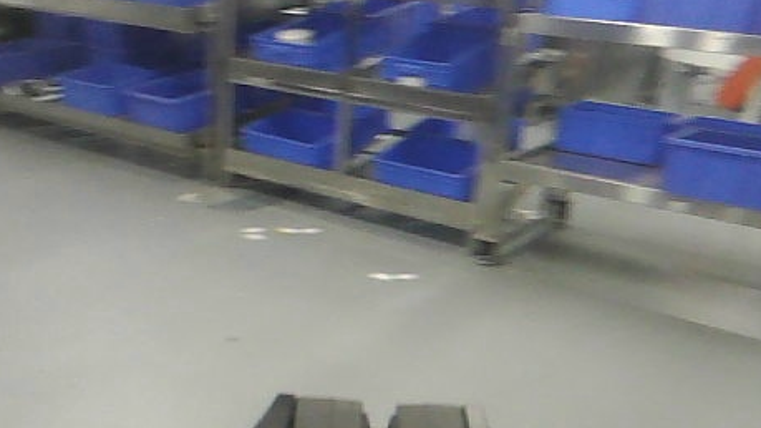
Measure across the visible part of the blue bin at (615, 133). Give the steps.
Actual size ≈ 17.5 cm
Endpoints: (612, 157), (620, 105)
Apparent size = √((620 - 612)² + (157 - 105)²) = 53 px
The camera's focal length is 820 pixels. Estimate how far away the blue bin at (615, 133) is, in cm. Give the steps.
Depth = focal length × actual size / apparent size = 820 × 17.5 / 53 = 270.8 cm
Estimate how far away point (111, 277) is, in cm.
263.8
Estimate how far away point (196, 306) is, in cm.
245.6
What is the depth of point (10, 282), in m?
2.563
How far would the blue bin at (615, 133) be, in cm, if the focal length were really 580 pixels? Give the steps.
Depth = focal length × actual size / apparent size = 580 × 17.5 / 53 = 191.5 cm
